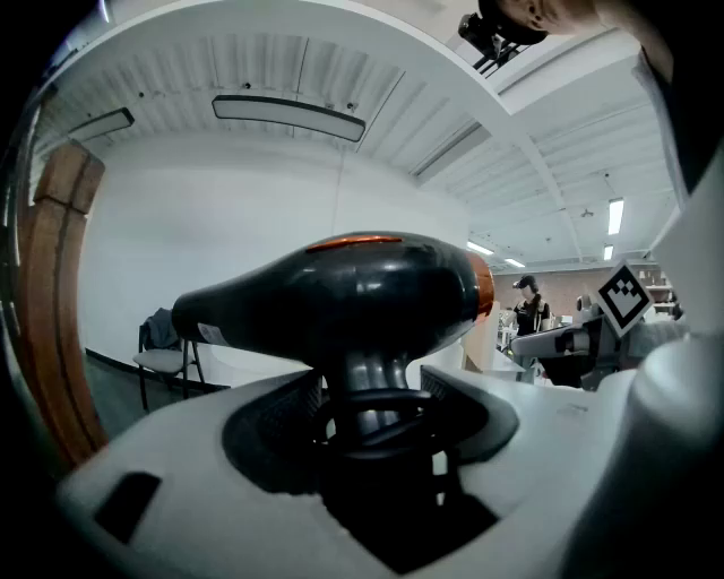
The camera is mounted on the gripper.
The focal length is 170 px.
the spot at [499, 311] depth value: 1.3 m
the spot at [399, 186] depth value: 1.8 m
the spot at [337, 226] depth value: 1.6 m
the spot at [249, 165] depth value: 1.2 m
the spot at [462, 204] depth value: 2.3 m
